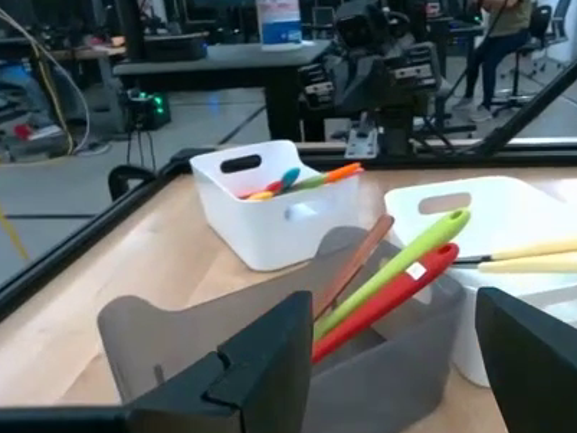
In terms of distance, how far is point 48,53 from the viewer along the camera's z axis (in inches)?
177.34

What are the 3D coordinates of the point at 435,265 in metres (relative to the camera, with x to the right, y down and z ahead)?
(0.093, 0.031, 0.285)

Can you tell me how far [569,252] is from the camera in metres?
0.30

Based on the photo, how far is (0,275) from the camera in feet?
8.17

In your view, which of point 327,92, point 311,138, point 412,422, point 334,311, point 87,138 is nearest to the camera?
point 412,422

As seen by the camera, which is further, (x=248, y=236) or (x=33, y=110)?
(x=33, y=110)

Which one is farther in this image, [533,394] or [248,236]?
[248,236]

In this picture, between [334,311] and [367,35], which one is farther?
[367,35]

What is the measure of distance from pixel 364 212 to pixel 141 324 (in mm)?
351

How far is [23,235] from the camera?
2.97 m

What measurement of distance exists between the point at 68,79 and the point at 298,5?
4.23 meters

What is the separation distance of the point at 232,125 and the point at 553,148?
396.6 centimetres

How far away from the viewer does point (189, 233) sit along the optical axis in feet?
1.92

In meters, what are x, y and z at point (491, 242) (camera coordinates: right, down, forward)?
(0.213, 0.027, 0.467)

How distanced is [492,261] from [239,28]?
1.18 meters

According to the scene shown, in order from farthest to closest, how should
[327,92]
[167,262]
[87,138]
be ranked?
1. [87,138]
2. [327,92]
3. [167,262]

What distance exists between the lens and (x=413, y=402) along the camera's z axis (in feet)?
0.90

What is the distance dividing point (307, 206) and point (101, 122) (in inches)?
203.80

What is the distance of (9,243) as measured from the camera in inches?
112.28

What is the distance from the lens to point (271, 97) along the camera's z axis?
1.12 m

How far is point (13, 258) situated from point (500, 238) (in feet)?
9.14

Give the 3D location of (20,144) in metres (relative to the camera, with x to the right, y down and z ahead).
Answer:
(-2.582, -0.699, 4.883)

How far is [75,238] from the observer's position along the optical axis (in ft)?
1.87
